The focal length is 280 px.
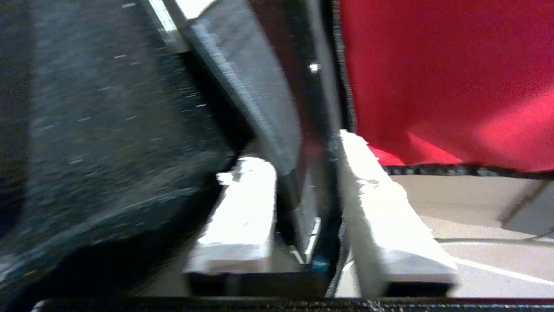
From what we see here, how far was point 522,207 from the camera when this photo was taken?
33.0 cm

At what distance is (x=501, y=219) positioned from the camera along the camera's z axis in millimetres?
368

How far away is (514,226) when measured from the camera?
0.37m
